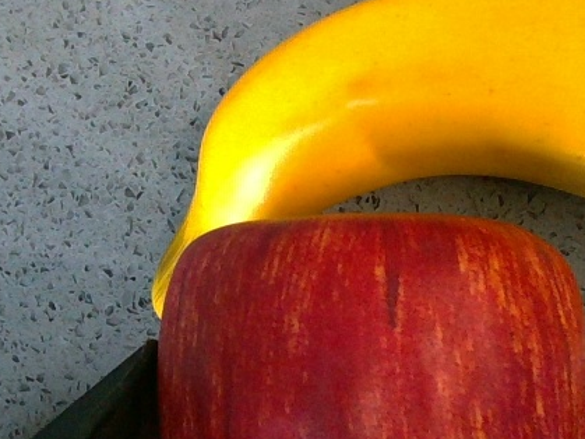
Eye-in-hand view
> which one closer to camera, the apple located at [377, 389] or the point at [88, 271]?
apple located at [377, 389]
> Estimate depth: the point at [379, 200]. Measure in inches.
5.5
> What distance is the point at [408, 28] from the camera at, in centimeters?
10.7
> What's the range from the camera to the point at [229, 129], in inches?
4.6
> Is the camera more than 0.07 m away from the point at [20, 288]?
yes
